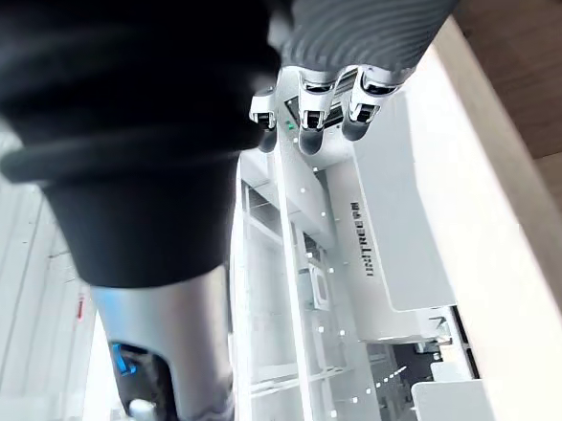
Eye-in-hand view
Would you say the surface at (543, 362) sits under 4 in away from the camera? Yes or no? No
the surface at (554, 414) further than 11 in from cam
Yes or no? No
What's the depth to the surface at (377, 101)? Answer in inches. 5.8 in or so.
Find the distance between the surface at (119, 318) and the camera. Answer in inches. Its depth is about 2.4 in.
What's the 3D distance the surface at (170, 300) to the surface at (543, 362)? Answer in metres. Best guess: 0.188 m.
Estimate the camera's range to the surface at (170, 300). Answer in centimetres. Somewhere near 6.2 cm.
